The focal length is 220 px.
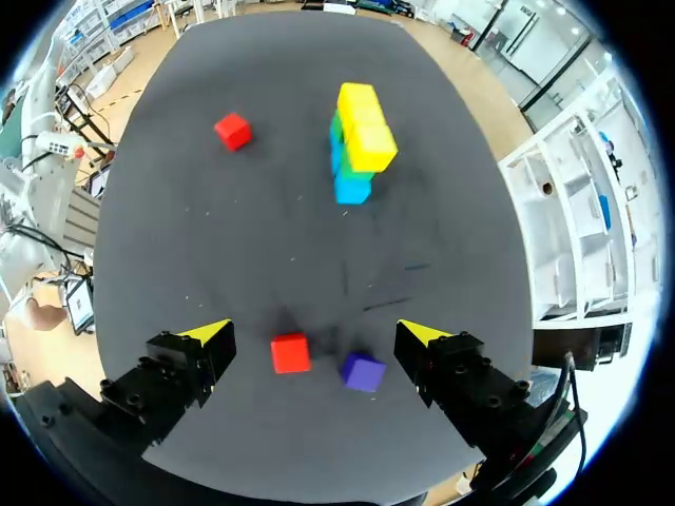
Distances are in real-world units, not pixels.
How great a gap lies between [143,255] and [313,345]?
0.721 feet

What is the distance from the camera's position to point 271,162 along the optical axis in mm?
244

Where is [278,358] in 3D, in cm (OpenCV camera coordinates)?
(-3.8, 9.6, 17.0)

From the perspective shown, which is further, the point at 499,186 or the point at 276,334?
the point at 499,186

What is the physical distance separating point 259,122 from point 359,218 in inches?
7.19

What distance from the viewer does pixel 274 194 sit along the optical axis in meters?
0.235

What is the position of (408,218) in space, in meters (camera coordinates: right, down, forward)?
(0.101, -0.032, 0.250)

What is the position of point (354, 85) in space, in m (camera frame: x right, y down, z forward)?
(0.031, -0.158, 0.177)

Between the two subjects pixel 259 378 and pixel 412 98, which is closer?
pixel 259 378

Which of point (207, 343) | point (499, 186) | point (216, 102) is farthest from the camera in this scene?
point (499, 186)

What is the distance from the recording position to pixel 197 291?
20.2 cm

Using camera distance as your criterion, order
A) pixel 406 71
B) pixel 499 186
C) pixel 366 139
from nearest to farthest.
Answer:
pixel 366 139, pixel 499 186, pixel 406 71

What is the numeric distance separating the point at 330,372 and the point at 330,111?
0.328 meters

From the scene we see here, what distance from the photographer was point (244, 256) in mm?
217

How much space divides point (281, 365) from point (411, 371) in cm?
12.1

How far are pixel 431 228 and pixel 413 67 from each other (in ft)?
1.264

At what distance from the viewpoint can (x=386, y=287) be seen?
0.228 meters

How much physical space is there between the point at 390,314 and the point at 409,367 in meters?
0.136

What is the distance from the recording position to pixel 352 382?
17.2 cm

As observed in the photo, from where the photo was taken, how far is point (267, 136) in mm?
252

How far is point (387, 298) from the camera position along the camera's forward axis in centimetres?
22.5

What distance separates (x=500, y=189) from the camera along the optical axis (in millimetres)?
291

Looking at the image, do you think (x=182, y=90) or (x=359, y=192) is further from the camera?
(x=182, y=90)
